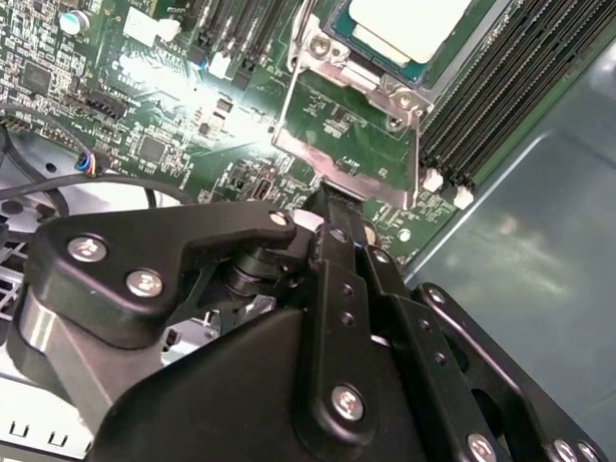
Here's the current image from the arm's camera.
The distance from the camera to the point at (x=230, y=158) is 20.8 centimeters.
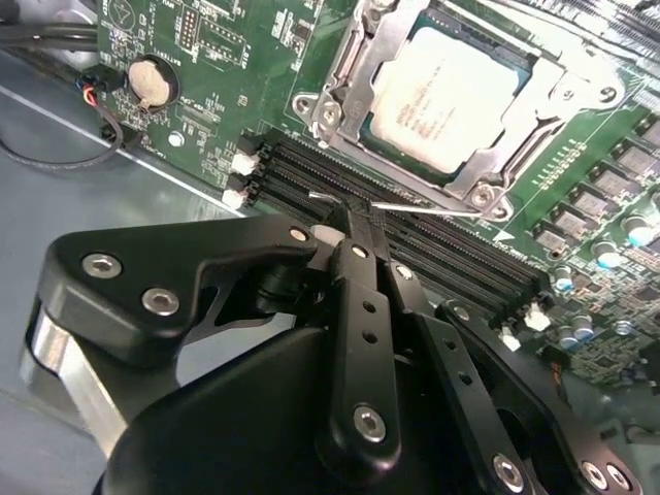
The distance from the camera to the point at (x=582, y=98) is 13.5 centimeters.
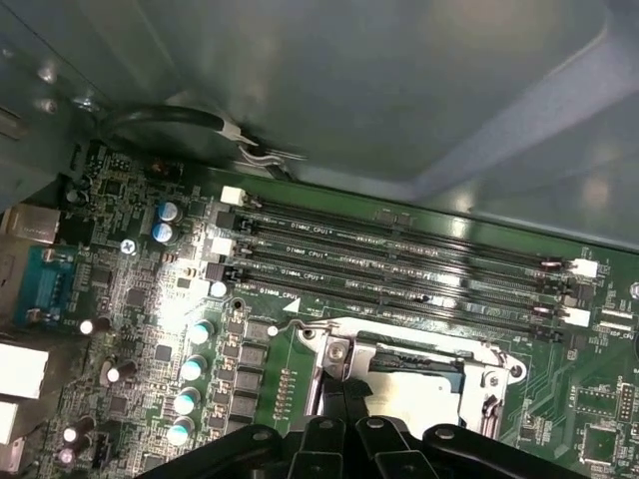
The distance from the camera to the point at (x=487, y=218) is 17.3 centimeters.
